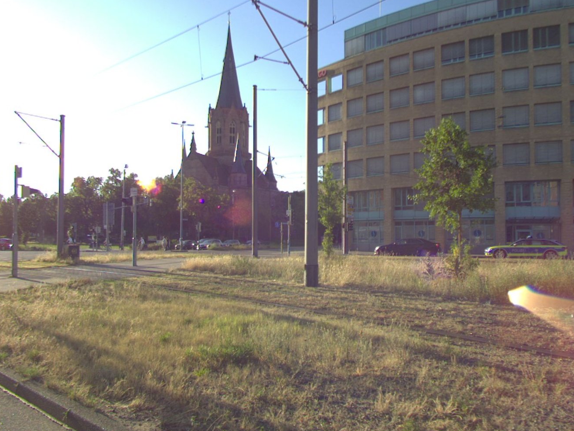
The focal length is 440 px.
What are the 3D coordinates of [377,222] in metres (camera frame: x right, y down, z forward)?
(10.15, 0.71, 48.91)

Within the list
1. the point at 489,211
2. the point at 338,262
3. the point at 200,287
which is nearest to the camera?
the point at 200,287

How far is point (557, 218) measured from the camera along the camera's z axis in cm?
4065

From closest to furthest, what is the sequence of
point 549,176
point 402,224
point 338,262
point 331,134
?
point 338,262 < point 549,176 < point 402,224 < point 331,134

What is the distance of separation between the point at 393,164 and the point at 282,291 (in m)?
39.1

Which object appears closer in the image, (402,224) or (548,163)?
(548,163)

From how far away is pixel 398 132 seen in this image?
47216 millimetres

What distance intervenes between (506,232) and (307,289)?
36.9 meters

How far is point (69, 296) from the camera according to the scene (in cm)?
984

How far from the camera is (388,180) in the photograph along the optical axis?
47.5 m

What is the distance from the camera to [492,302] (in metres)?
8.73

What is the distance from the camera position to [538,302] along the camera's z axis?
848 cm

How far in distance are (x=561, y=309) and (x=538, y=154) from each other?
38.5 m

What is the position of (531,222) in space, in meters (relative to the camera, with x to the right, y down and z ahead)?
(22.86, 0.67, 40.92)

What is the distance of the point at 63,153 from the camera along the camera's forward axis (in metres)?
22.0

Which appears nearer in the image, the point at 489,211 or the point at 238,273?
the point at 489,211

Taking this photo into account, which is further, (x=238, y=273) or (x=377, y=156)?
(x=377, y=156)

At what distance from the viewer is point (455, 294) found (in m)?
9.69

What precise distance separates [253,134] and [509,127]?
2721cm

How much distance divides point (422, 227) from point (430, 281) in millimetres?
34675

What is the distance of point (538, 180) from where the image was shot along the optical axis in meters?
40.6

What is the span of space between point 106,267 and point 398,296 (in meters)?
14.3

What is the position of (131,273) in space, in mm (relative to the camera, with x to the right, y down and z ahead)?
(-5951, 2146, 16547)
